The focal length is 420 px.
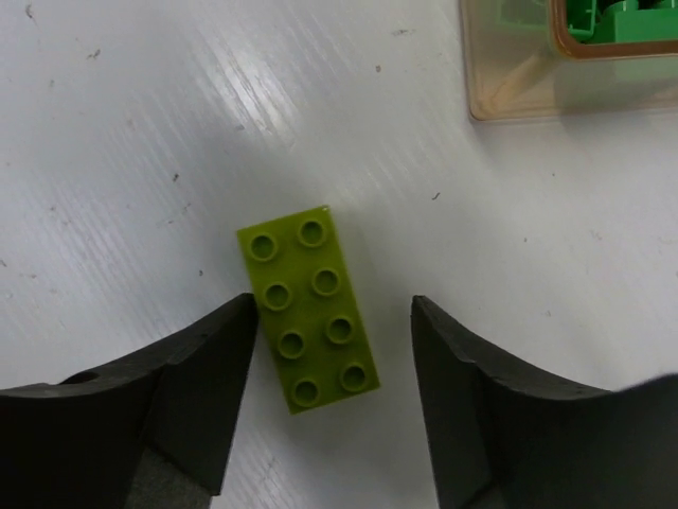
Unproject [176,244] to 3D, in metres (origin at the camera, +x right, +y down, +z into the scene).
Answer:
(-0.062, -0.003, 0.150)

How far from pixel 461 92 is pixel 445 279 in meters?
0.07

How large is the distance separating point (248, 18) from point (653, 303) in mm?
189

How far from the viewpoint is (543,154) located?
0.16 metres

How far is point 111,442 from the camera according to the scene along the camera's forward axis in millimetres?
60

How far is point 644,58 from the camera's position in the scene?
0.312 feet

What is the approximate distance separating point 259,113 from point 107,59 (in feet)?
0.19

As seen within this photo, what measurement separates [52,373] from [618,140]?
0.751 feet

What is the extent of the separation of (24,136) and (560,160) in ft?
0.64

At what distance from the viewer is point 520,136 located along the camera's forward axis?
0.16m

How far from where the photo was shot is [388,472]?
6.18 inches

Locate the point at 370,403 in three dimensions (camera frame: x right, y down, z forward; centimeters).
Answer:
(0.8, 5.7, 15.6)

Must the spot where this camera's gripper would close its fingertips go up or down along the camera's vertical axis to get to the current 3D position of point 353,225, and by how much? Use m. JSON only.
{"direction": "up", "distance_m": 0.029}

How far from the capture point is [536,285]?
0.16 meters

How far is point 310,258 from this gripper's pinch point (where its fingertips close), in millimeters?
22

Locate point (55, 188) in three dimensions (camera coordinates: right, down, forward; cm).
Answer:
(-10.4, -2.2, 14.6)

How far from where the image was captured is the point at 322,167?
152mm

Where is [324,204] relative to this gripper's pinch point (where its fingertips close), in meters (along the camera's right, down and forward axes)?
(-0.003, -0.036, 0.004)

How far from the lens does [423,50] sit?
15.4 centimetres

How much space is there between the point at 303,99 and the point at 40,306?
0.12m

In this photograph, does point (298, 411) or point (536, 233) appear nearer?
point (298, 411)

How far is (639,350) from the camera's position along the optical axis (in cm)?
16.3

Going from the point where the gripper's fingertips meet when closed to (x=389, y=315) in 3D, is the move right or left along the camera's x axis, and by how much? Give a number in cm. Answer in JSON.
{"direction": "right", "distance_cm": 2.1}
